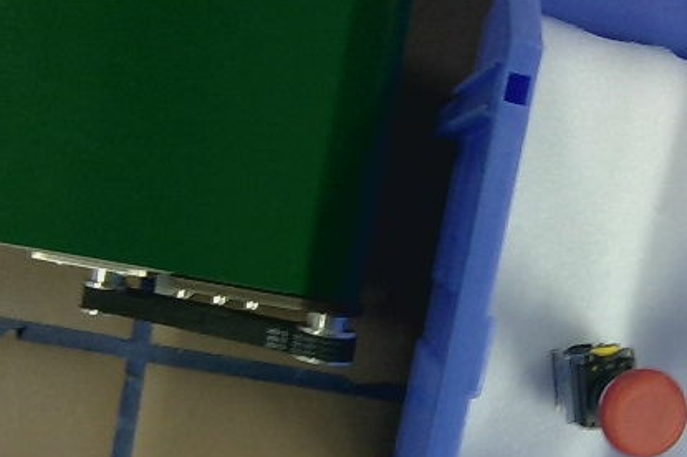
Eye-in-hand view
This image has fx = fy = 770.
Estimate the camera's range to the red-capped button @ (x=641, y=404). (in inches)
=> 13
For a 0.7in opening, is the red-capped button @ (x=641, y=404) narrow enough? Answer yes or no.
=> No.
